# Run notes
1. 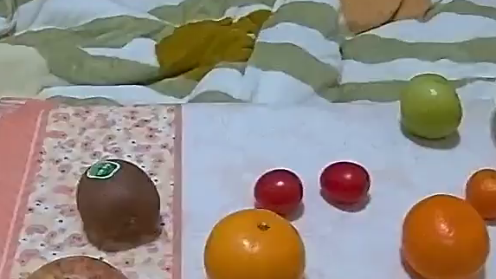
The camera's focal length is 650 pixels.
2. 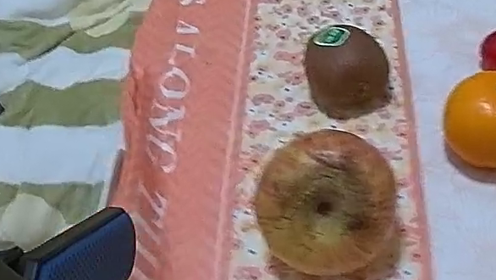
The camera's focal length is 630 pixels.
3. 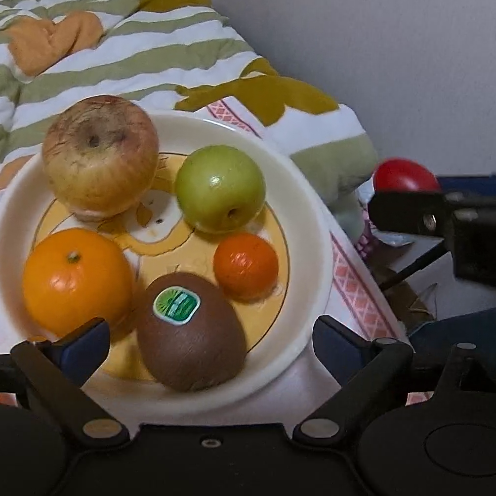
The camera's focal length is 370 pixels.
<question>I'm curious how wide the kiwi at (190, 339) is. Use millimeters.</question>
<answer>About 49 mm</answer>
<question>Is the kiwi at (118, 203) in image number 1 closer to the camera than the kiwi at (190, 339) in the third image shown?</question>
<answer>No</answer>
